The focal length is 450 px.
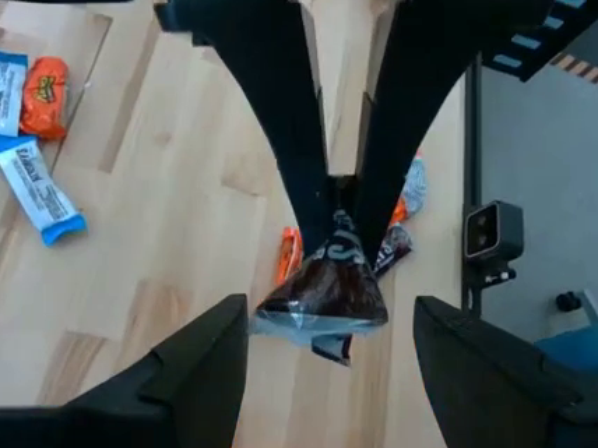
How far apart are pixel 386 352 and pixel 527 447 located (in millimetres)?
320

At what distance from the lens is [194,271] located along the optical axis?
35.8 centimetres

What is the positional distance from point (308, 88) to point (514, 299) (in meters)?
1.464

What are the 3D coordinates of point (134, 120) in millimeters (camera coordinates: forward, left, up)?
(390, 142, 89)

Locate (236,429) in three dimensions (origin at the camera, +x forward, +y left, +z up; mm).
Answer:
(325, 46, -150)

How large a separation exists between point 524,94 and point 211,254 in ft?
5.571

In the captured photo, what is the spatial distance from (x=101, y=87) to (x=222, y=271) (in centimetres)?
19.5

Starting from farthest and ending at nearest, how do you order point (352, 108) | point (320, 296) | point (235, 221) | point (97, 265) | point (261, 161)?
point (352, 108), point (261, 161), point (235, 221), point (97, 265), point (320, 296)

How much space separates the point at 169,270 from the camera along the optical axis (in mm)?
353

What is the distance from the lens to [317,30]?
473 mm

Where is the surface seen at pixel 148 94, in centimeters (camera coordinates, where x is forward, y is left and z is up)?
(40.2, 13.4, 11.5)

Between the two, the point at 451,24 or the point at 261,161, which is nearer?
the point at 451,24

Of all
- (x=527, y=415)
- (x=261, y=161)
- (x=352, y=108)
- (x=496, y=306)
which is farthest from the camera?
(x=496, y=306)

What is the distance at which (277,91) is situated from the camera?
100 mm

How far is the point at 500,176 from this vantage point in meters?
1.539

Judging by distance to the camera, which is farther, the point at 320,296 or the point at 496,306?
the point at 496,306

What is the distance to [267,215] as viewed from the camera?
0.389 metres

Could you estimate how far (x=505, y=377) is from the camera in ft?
0.225

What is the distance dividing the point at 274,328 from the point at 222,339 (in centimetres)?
2.9

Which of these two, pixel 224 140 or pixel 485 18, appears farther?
pixel 224 140

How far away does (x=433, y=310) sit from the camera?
95 millimetres

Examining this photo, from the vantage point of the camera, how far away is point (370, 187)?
111 mm

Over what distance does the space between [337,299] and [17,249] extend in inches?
12.41
